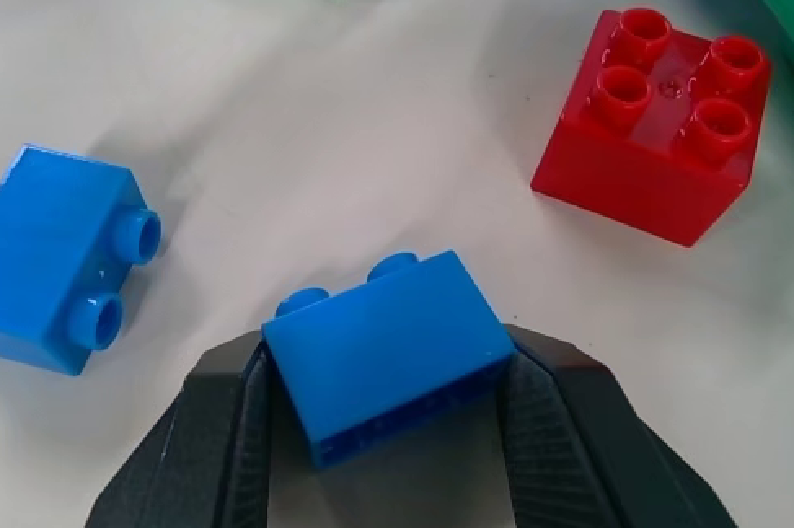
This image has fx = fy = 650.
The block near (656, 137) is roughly 3 centimetres across.
